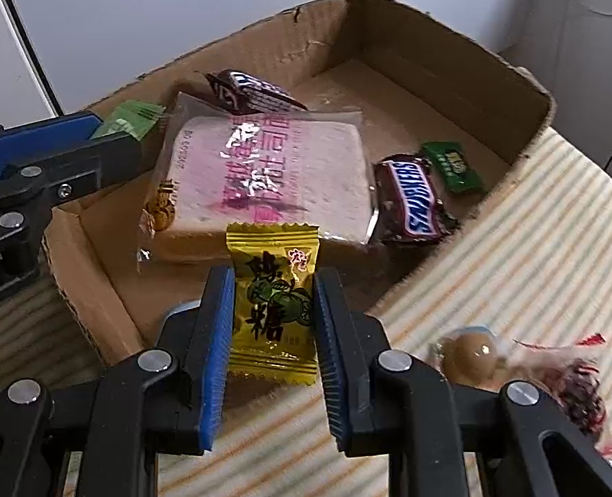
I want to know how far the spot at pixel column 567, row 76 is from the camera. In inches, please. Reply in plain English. Relative to the camera, the spot at pixel column 567, row 76 sits at a depth of 20.2in.
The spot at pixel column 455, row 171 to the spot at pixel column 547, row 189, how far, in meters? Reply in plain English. The spot at pixel column 455, row 171 and the spot at pixel column 547, row 189 are 0.074m apart.
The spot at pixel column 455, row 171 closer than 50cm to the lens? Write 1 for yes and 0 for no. 1
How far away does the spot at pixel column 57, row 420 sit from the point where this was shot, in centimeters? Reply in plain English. From the lens, the spot at pixel column 57, row 420 is about 6.5cm away.
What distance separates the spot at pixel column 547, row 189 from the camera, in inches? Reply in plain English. The z-distance from the camera to the spot at pixel column 547, row 189 is 9.9in.
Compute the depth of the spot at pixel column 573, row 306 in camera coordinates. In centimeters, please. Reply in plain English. The camera sees the spot at pixel column 573, row 306 at a depth of 21.1cm.
